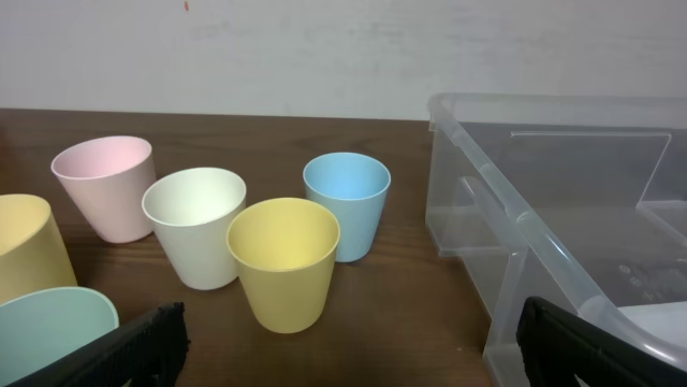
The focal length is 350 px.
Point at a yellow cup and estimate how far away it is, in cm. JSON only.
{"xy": [282, 234], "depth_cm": 28.0}
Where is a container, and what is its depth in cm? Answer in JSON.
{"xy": [556, 195], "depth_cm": 41.2}
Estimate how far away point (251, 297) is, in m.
0.24
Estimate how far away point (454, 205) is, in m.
0.30
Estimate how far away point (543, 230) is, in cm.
16.9
